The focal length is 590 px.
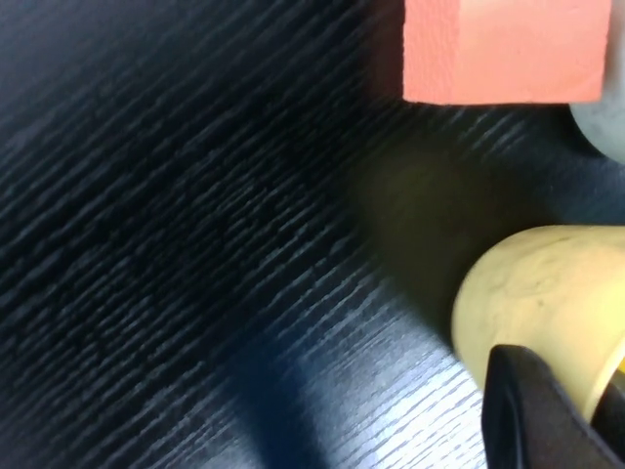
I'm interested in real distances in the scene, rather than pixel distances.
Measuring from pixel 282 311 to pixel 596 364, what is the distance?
9.3cm

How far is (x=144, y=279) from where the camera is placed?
0.166 meters

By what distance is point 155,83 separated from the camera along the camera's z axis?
158 millimetres

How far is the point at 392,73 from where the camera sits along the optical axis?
0.547ft

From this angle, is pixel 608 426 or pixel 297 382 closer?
pixel 608 426

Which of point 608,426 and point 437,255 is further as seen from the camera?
point 437,255

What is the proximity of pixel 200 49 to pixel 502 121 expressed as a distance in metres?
0.088

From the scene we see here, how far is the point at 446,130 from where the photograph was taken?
17.3 centimetres

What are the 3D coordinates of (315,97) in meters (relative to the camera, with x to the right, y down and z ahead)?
(0.000, -0.040, 0.165)

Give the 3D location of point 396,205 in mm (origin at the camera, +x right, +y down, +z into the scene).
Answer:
(24, -10, 174)

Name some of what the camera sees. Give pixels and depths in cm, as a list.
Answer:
- red block (503,48): 12.9 cm
- yellow cup (532,293): 13.0 cm

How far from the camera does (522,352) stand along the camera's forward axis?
0.361 ft

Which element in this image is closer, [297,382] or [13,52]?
[13,52]

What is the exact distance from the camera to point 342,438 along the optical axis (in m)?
0.187

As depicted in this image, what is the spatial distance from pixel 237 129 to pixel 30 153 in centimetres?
5.4

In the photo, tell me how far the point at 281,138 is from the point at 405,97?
3.6 cm

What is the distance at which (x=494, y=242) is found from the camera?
7.14 inches

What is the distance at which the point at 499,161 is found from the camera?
17.8 cm
